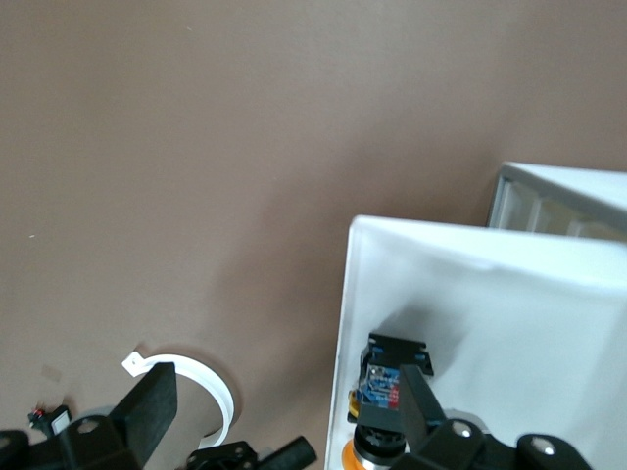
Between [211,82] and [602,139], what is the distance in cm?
38.7

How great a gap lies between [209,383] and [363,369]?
0.375 m

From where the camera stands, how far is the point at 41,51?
15.66 inches

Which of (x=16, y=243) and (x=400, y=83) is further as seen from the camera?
(x=16, y=243)

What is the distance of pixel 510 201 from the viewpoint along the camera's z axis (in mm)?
335

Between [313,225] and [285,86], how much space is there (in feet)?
0.485

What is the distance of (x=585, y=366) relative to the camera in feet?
0.654

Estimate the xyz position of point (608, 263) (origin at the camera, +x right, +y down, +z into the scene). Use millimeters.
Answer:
(140, 13, 180)

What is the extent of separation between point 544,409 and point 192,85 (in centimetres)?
40.3

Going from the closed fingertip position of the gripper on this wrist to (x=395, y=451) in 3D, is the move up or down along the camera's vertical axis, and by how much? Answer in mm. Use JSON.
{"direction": "down", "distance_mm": 58}

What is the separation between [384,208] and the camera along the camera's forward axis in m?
0.406

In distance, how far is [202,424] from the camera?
1.815 feet

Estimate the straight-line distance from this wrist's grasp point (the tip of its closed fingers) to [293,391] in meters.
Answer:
0.375

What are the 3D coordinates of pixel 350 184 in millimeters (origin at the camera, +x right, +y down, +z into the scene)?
(36, -55, 403)

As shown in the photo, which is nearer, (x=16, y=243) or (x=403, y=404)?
(x=403, y=404)

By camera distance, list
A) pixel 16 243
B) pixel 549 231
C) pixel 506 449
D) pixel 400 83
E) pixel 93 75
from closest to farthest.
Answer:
1. pixel 506 449
2. pixel 549 231
3. pixel 400 83
4. pixel 93 75
5. pixel 16 243

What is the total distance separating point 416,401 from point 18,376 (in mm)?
676

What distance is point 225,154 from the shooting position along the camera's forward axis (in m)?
0.409

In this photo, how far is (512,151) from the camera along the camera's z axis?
370 mm

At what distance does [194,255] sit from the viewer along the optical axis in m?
0.456

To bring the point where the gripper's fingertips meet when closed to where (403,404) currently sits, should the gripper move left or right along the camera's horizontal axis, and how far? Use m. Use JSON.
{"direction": "right", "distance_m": 0.043}

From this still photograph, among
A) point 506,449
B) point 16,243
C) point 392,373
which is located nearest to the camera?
point 506,449

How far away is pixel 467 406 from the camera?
0.220 m

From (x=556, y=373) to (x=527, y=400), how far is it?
0.078ft

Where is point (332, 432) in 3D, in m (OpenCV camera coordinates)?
(0.011, 0.124, 0.239)

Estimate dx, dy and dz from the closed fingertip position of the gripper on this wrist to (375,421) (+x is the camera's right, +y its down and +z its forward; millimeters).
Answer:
(42, 39, 36)

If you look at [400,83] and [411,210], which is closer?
[400,83]
